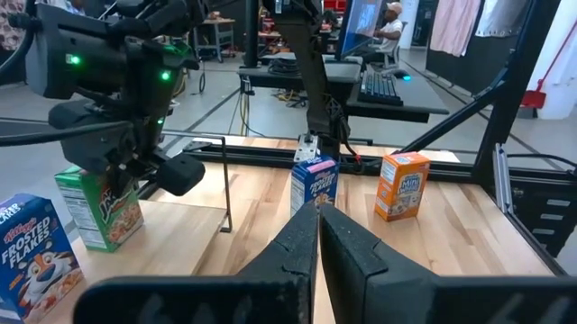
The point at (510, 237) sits 517 mm from the camera.
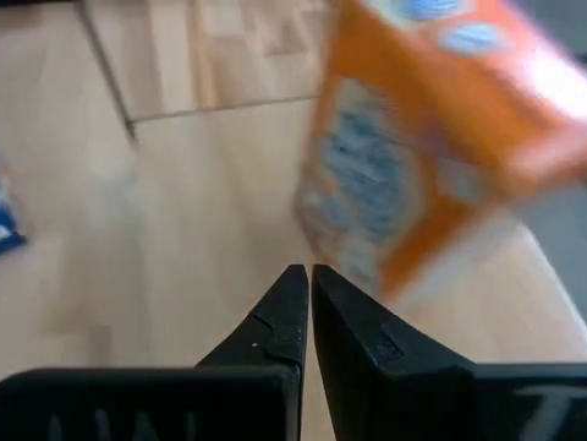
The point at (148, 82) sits 305 mm from the camera.
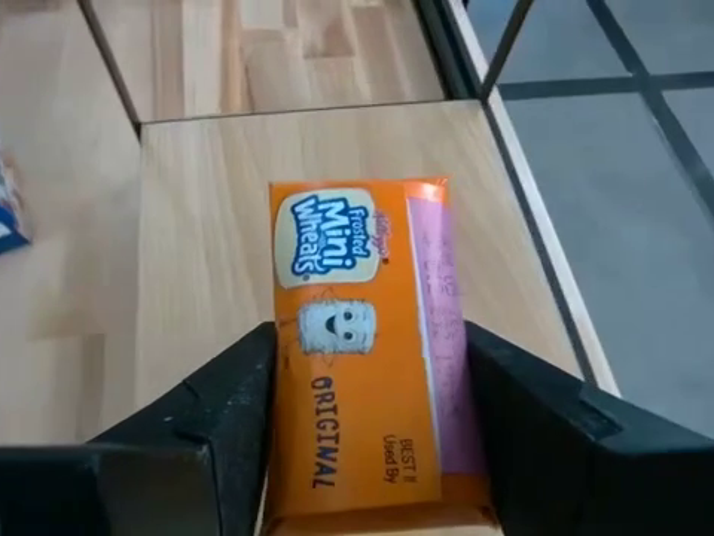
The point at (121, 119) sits 317 mm from the camera.
